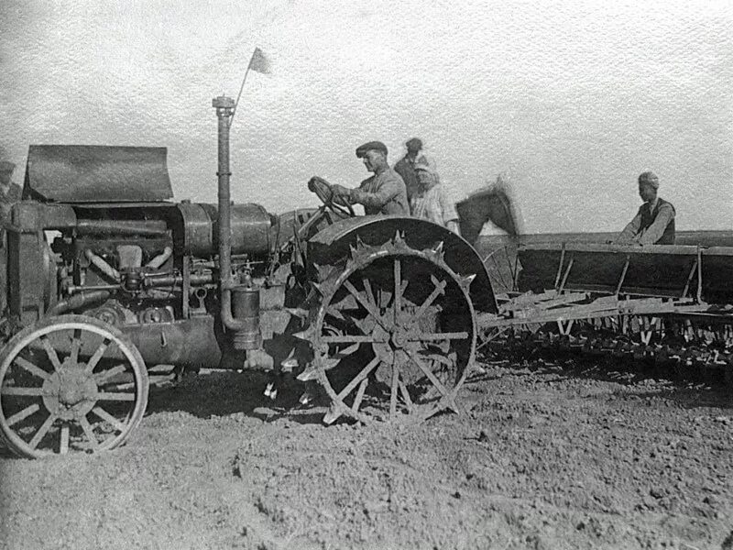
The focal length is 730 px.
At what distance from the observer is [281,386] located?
5.59 meters

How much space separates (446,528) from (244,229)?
245 cm

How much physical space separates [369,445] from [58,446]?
177 cm

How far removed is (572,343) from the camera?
682 centimetres

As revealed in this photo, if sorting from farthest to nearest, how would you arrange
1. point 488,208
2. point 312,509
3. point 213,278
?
point 488,208
point 213,278
point 312,509

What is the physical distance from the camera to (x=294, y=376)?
488 centimetres

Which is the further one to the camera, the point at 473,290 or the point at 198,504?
the point at 473,290

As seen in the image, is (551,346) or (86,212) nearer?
(86,212)

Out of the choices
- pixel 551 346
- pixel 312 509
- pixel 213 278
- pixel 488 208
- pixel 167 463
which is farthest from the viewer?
pixel 488 208

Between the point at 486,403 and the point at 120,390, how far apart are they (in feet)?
8.66

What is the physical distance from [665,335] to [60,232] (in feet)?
16.7

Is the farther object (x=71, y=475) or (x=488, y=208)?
(x=488, y=208)

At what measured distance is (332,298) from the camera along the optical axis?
15.4 feet

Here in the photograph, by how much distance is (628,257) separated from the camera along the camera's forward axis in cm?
617

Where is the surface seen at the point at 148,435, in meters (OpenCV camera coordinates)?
(-1.32, 0.97, 4.45)

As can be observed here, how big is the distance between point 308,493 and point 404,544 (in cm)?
66

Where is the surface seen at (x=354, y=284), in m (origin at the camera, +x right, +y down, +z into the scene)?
(-0.08, 0.07, 4.97)

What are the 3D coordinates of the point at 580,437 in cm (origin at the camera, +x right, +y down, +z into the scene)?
(128, 97, 439)

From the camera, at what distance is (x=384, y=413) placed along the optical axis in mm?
4848

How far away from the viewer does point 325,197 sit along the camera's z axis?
5.08 metres

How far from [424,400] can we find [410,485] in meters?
1.44

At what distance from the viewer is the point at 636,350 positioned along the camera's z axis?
20.5 feet

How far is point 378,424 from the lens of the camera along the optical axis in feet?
15.3
